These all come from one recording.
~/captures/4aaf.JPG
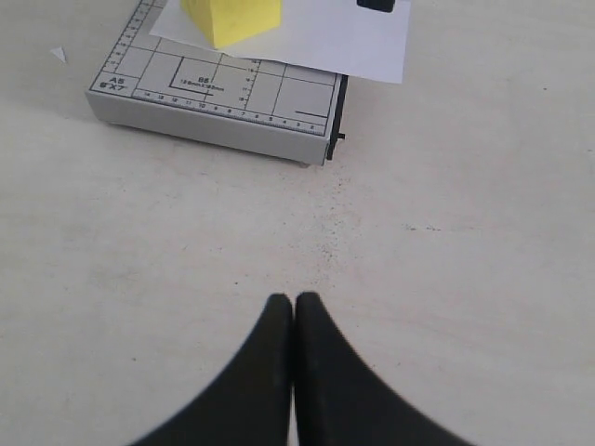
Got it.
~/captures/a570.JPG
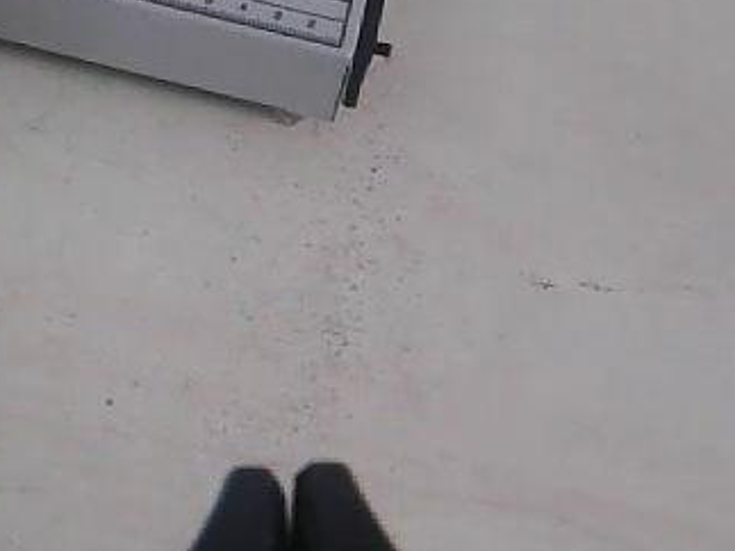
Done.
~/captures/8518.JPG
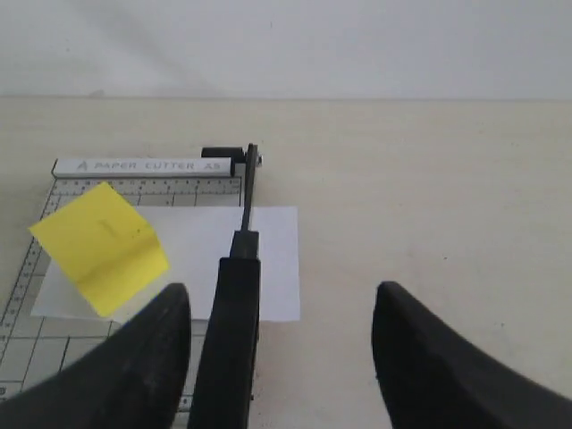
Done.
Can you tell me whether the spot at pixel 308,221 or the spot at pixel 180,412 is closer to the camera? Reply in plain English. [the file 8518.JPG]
The closer one is the spot at pixel 180,412.
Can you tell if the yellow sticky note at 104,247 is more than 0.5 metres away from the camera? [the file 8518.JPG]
No
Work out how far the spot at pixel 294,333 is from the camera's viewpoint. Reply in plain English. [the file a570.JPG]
Its depth is about 0.316 metres.
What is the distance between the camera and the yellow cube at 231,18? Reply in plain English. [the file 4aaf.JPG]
It's 0.346 metres away.
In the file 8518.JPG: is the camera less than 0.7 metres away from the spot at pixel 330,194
Yes
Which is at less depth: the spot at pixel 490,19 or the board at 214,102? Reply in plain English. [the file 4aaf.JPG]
That would be the board at 214,102.
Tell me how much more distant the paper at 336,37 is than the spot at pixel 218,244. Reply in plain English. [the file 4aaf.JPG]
0.060 metres behind.
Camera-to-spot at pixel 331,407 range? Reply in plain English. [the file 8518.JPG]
That's 0.331 metres.
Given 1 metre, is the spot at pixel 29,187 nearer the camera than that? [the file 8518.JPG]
Yes
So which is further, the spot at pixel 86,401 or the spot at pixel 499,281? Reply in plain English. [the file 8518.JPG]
The spot at pixel 499,281 is further.
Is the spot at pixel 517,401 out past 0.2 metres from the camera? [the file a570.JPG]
Yes
